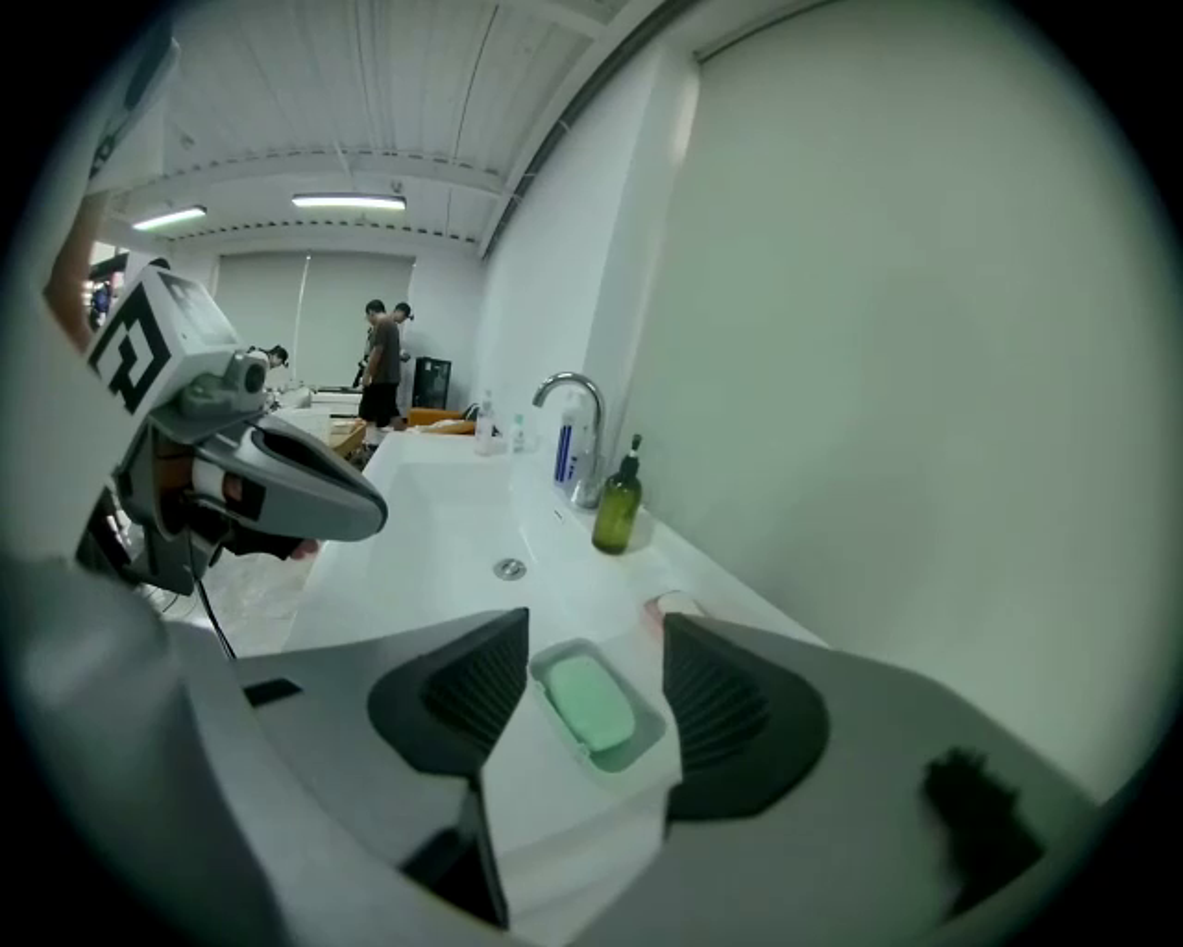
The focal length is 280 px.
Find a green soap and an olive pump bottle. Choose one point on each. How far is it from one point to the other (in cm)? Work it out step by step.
Green soap: at (588, 701), depth ≈ 19.9 cm
Olive pump bottle: at (621, 491), depth ≈ 39.6 cm
Gap across the image ≈ 17.6 cm
Depth gap = 39.6 - 19.9 = 19.7 cm
Distance = √(gap across the image² + depth gap²) = √(17.6² + 19.7²) = 26.4 cm
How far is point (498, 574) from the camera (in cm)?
53.1
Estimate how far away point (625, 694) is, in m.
0.211
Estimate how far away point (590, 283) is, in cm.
72.1
